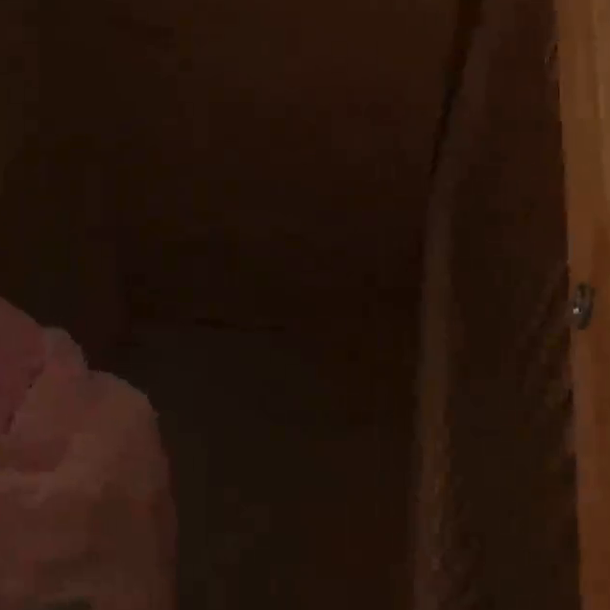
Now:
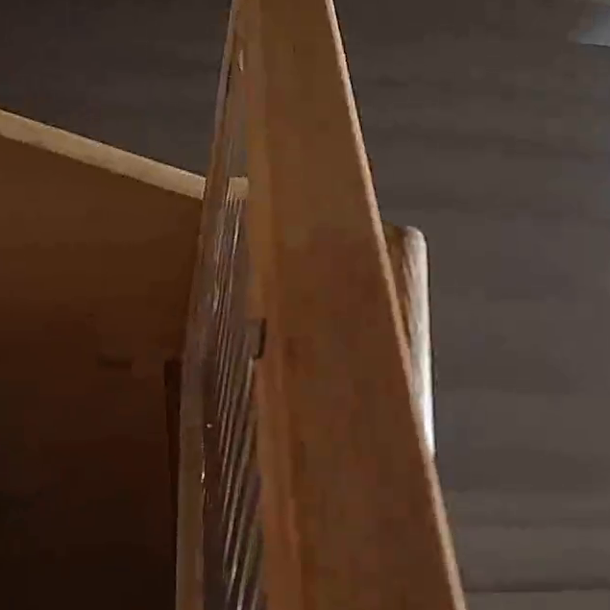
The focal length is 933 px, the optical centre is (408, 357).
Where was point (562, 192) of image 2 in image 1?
out of view
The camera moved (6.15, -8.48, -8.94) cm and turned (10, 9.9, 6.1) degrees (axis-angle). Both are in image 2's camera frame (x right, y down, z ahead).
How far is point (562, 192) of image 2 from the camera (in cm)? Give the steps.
In image 1: out of view, so can't triangulate
Depth by eye ≈ 207.7 cm
